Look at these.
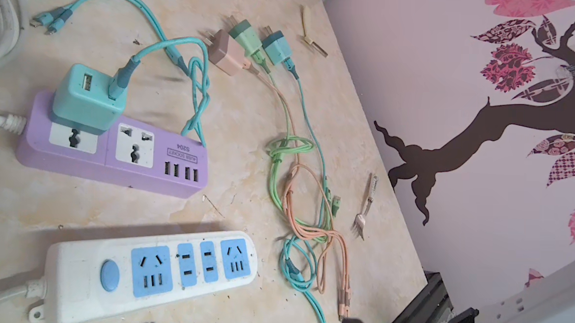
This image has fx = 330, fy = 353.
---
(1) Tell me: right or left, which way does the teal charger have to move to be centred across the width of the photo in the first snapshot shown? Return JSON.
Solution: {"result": "right"}
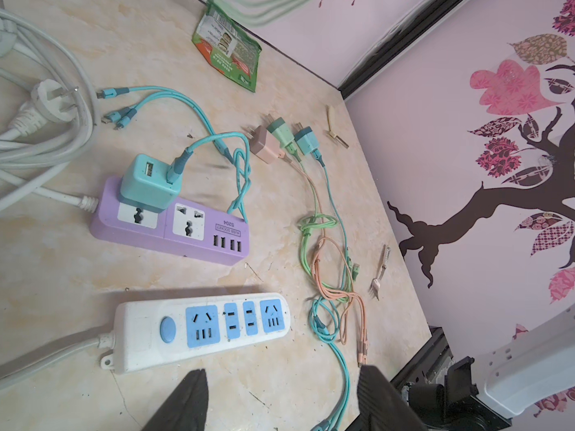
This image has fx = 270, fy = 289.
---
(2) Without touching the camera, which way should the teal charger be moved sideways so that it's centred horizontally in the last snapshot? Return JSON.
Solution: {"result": "right"}
